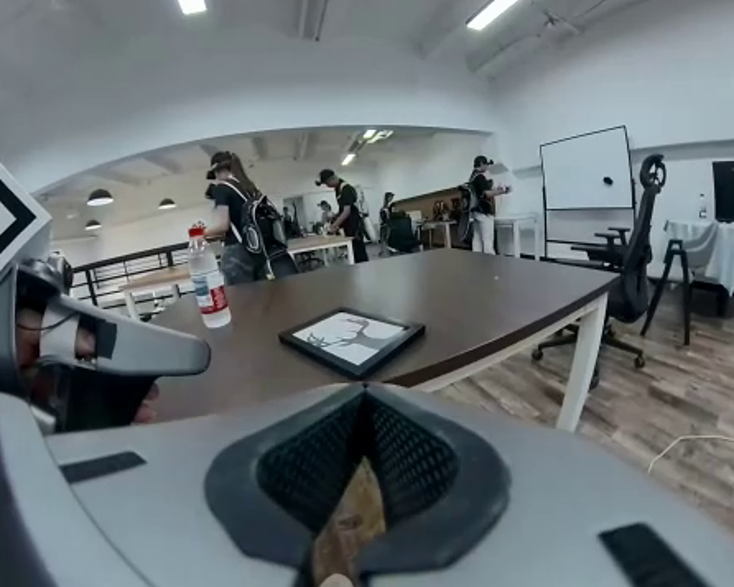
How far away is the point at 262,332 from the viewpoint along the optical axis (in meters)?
0.47

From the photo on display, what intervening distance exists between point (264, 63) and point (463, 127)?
2826 mm

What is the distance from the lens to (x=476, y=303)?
46.6 centimetres

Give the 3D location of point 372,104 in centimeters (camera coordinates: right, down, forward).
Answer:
(6.9, -236.8, 259.5)

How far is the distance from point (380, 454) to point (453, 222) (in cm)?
443.2

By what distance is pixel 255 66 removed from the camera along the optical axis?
2.06 metres

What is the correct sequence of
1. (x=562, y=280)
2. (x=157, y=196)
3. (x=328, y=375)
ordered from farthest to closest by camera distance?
1. (x=157, y=196)
2. (x=562, y=280)
3. (x=328, y=375)

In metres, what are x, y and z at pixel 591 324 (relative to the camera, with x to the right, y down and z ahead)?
(0.576, 0.096, 0.513)

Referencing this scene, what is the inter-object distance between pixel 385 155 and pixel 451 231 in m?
2.35

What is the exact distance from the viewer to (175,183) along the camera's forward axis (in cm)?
364.5

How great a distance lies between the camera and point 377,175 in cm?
519.0

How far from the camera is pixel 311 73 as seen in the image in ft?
7.48

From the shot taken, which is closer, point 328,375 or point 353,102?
point 328,375

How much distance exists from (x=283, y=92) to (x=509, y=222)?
339.9cm

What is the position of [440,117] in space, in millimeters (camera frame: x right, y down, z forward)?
(1031, -2436, 2875)

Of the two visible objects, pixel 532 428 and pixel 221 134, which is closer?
pixel 532 428

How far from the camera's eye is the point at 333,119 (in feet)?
8.28

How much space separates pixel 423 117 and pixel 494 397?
3.35m

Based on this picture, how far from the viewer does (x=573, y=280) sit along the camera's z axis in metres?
0.48

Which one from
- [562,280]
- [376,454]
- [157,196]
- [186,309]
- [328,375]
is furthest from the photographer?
[157,196]

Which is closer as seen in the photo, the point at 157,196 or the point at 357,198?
the point at 357,198

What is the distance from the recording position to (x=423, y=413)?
83mm

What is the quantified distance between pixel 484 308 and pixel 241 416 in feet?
1.47
